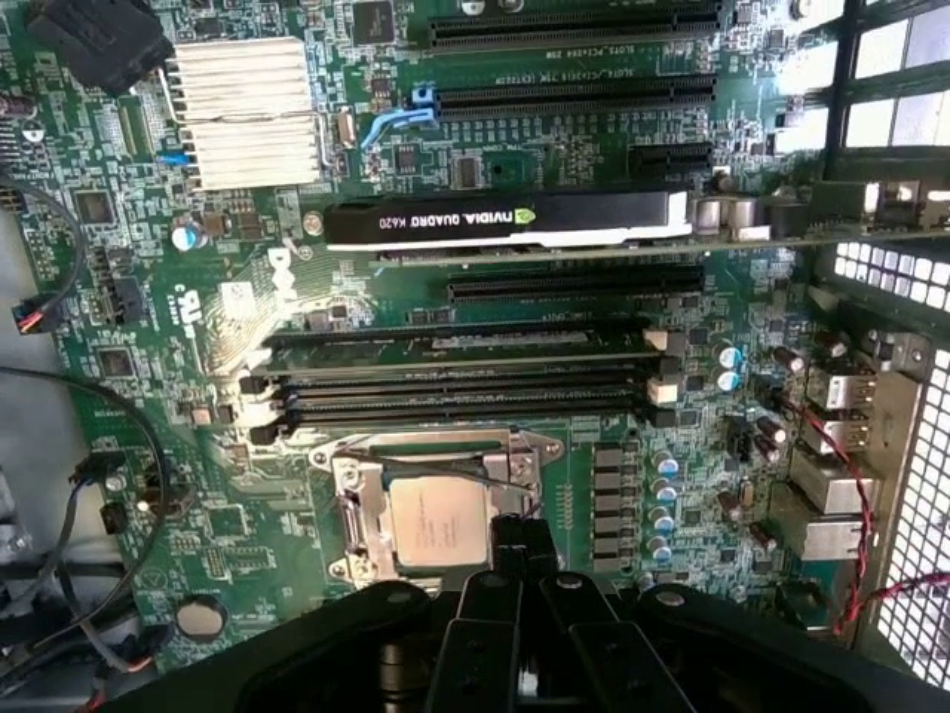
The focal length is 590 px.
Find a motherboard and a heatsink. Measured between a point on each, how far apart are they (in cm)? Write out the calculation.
Motherboard: pixel (308, 437), depth ≈ 23.7 cm
Heatsink: pixel (242, 100), depth ≈ 18.6 cm
Gap across the image ≈ 11.5 cm
Depth gap = 23.7 - 18.6 = 5.1 cm
Total distance = √(gap across the image² + depth gap²) = √(11.5² + 5.1²) = 12.6 cm
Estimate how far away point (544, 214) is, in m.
0.137
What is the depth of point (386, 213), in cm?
13.8
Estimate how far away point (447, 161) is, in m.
0.200
